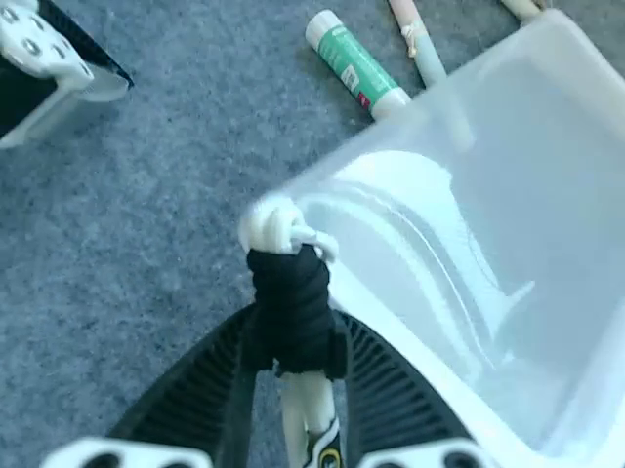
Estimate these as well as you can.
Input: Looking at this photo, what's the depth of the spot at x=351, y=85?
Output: 22.1cm, roughly.
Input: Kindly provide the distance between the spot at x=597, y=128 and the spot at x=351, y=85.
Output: approx 13.8cm
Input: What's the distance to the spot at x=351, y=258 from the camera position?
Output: 19.9cm.
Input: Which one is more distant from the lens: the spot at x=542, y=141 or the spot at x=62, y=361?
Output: The more distant is the spot at x=542, y=141.
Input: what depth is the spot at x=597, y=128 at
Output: Somewhere near 24.1cm.
